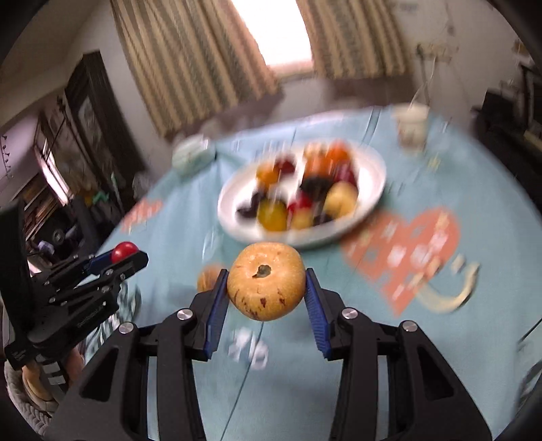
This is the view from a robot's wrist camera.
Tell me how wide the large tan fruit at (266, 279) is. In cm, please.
Looks like 4.1 centimetres.
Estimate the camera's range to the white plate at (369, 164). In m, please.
Close to 0.286 metres.
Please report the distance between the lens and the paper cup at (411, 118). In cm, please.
Looks like 25.5 centimetres.
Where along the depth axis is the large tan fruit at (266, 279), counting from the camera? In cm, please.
Approximately 10.3 centimetres.
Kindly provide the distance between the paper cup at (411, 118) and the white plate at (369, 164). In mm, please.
approx 121 millimetres
